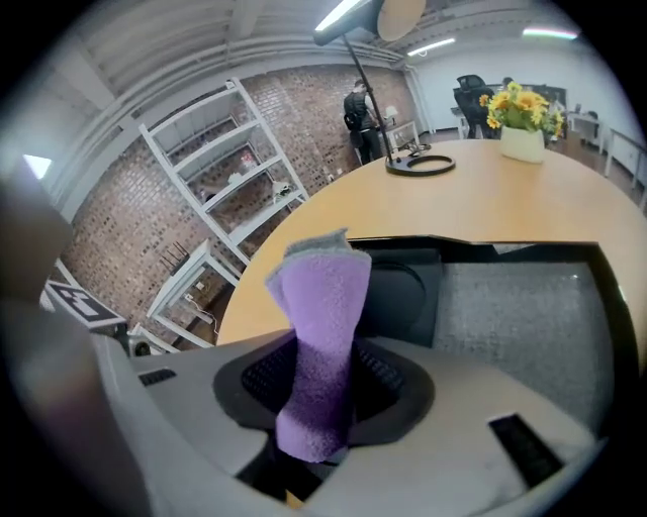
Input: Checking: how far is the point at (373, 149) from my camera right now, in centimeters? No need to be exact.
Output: Roughly 202 cm
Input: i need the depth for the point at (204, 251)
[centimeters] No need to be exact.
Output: Roughly 107 cm
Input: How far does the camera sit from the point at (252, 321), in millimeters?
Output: Roughly 217 mm
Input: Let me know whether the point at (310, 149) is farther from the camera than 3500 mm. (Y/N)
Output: N
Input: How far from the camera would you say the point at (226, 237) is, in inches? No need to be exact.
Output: Roughly 49 in
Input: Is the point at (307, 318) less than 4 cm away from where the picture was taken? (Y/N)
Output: N
